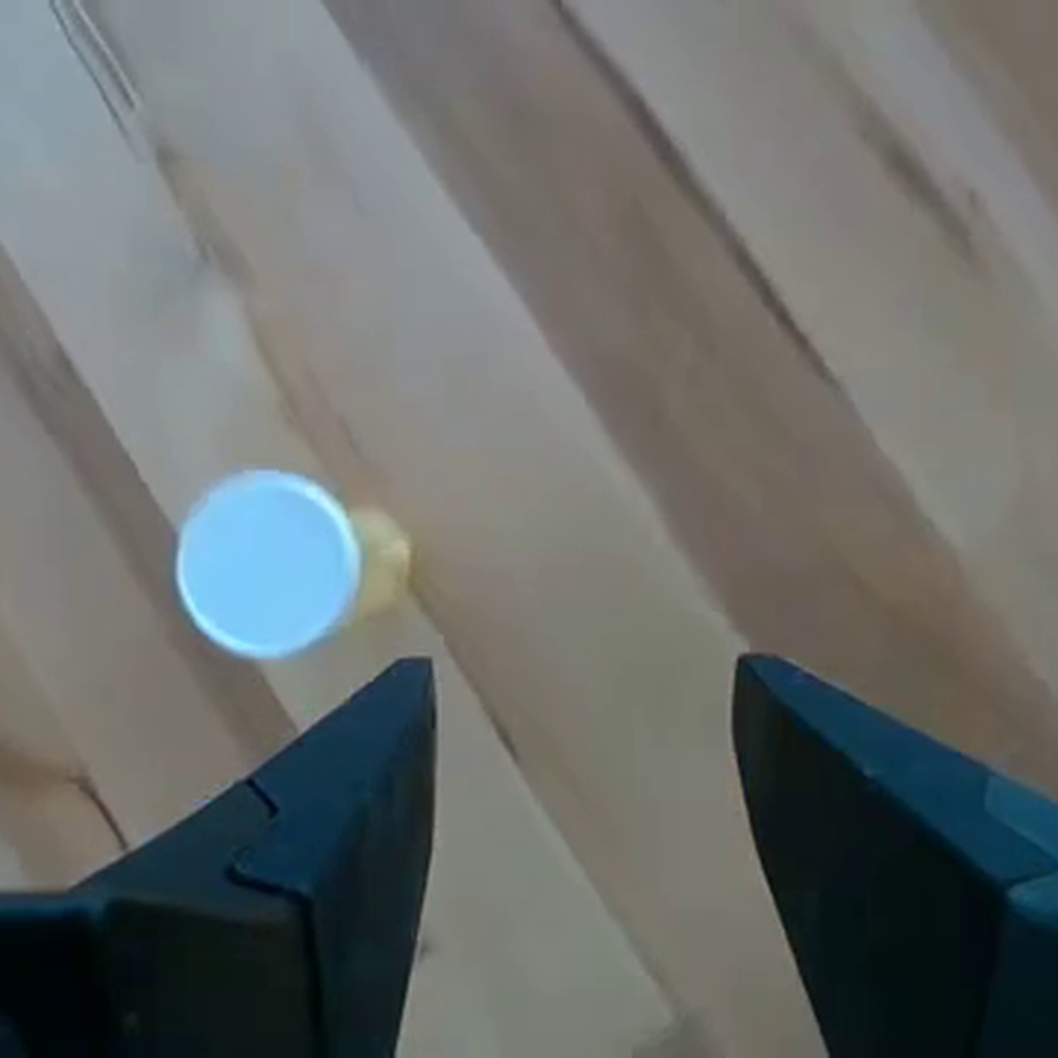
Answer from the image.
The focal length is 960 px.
How wide does the white cap seen at (274,562) measure? Tell me briefly.
Somewhere near 2.8cm.
What's the distance from my viewpoint to the white cap seen at (274,562)? Tell me briefly.
14.2cm or so.
